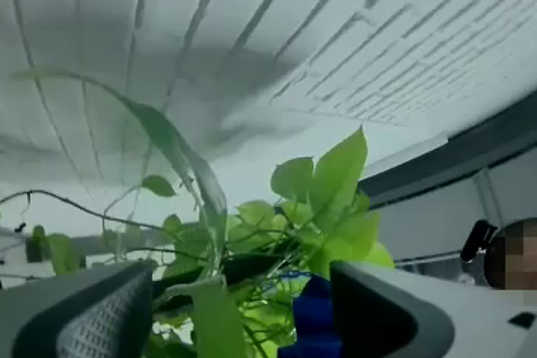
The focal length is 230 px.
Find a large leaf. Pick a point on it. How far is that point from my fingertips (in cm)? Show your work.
Where the fingertips would meet: pixel (262, 255), depth ≈ 11.0 cm
Large leaf: pixel (337, 171), depth ≈ 44.2 cm
Forward = object depth - fingertip depth = 44.2 - 11.0 = 33.2 cm
Right of the fingertips ≈ 17.5 cm
Down from the fingertips ≈ -1.3 cm
Total distance = sqrt(forward^2 + right^2 + down^2) = sqrt(33.2^2 + 17.5^2 + (-1.3)^2) = 37.6 cm
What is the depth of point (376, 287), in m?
0.06
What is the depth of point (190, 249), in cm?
54.4
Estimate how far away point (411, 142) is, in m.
1.29
